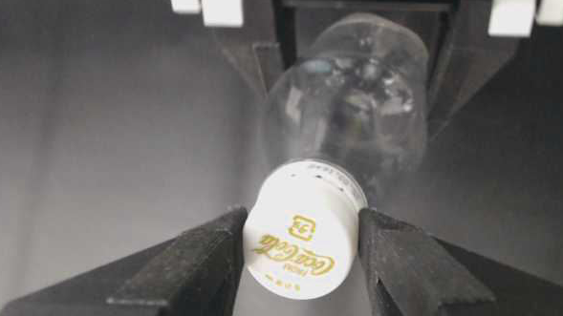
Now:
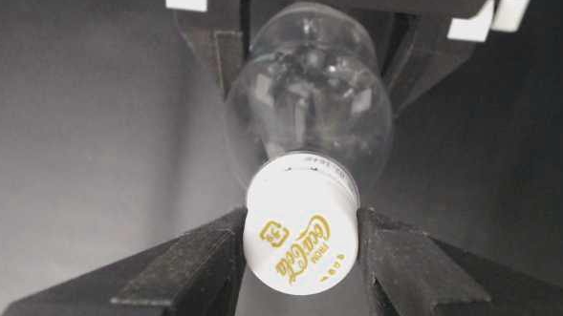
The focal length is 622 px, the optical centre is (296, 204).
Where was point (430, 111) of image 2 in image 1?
[494, 113]
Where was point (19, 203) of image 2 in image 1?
[96, 217]
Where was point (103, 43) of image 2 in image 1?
[167, 60]
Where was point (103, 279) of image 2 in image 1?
on the gripper
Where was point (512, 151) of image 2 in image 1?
out of view
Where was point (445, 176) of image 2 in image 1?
[514, 181]
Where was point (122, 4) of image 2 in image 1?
[183, 22]
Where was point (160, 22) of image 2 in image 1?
[218, 37]
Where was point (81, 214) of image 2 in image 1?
[152, 226]
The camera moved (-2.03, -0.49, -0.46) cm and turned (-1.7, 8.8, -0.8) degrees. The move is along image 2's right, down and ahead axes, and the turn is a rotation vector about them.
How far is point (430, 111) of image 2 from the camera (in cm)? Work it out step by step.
In image 1: (494, 113)
Lens distortion: small
With the camera's turn undone = (494, 113) rotated by (1.7, -8.8, 0.8) degrees = (395, 100)
Shift in x = 395 − 430 = -35 px
Pixels from centre = 395 − 296 = 99 px
Depth = (focal length × move right − pixels from centre × move ahead) / shift = (622 × (-2.03) − 99 × (-0.46)) / (-35) = (-1262.66 − (-45.54)) / (-35) = -1217.12 / (-35) = 34.8 cm
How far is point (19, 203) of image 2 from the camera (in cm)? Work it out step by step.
In image 1: (96, 217)
Lens distortion: small
With the camera's turn undone = (96, 217) rotated by (1.7, -8.8, 0.8) degrees = (-16, 195)
Shift in x = -16 − 19 = -35 px
Pixels from centre = -16 − 296 = -312 px
Depth = (focal length × move right − pixels from centre × move ahead) / shift = (622 × (-2.03) − (-312) × (-0.46)) / (-35) = (-1262.66 − 143.52) / (-35) = -1406.18 / (-35) = 40.2 cm
